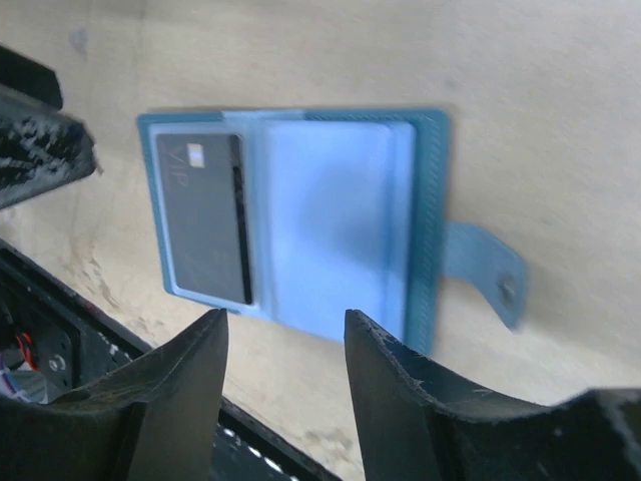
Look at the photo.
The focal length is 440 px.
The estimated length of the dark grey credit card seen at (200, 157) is 84 millimeters.
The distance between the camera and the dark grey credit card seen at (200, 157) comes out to 207 millimeters.
